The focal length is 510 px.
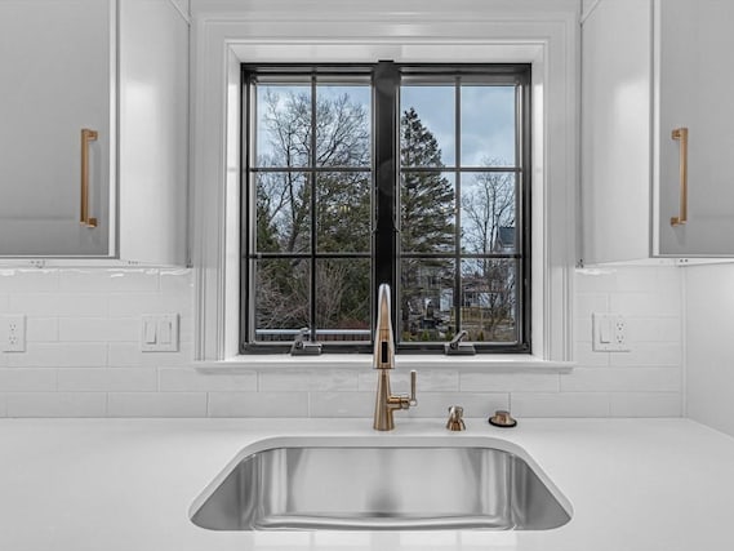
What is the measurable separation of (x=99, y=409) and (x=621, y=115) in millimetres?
1759

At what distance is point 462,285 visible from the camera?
72.0 inches

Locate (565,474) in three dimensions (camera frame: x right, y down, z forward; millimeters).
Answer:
(450, 450, 1147)

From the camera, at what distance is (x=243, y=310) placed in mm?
1807

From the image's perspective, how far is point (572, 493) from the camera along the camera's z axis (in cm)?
104

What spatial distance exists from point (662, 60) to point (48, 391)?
1.95 metres

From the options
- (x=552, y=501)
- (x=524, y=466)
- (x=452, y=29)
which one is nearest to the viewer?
(x=552, y=501)

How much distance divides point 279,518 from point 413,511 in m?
0.37

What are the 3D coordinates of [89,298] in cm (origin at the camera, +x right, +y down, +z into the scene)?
(-88, 7, 165)

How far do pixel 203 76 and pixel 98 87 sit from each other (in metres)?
0.49

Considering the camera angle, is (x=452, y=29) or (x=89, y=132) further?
(x=452, y=29)

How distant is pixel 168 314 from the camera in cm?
165

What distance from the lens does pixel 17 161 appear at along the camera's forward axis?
48.1 inches

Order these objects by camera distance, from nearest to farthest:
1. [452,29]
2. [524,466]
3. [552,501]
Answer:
[552,501], [524,466], [452,29]

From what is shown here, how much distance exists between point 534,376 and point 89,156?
1.38 m

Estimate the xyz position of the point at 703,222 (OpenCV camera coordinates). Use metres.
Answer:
(0.75, -0.12, 1.13)

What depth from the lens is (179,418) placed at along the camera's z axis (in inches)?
64.5

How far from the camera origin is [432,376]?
1619 mm

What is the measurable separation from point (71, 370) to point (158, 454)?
564 mm

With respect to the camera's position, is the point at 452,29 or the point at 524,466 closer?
the point at 524,466

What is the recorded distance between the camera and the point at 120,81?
48.6 inches

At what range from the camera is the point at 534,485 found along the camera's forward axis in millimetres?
1264
